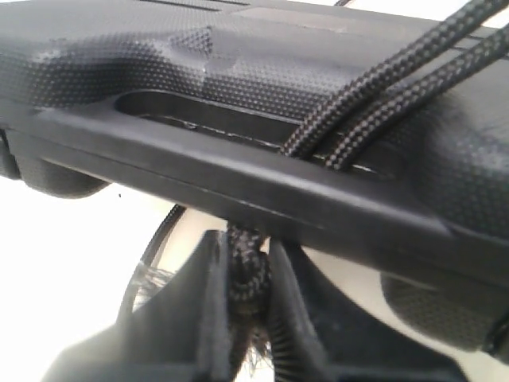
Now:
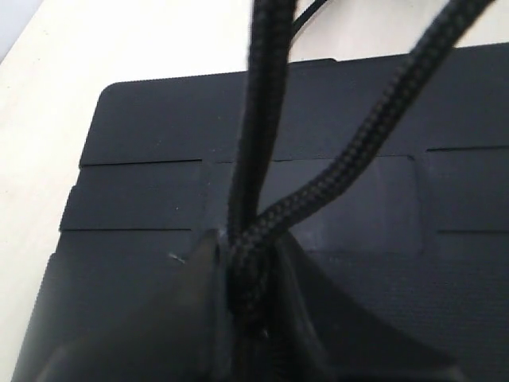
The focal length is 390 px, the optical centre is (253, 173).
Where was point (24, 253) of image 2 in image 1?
hidden
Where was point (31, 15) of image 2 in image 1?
out of view
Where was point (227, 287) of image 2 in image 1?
on the gripper
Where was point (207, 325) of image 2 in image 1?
on the gripper
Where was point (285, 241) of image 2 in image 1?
on the gripper
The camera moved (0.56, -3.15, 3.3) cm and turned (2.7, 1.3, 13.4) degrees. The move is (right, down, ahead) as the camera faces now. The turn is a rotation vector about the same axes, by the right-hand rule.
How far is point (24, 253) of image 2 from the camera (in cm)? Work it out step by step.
In image 1: hidden, so can't triangulate
Depth ≈ 28.7 cm
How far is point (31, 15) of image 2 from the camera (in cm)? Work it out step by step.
In image 1: out of view, so can't triangulate
Depth ≈ 39.1 cm
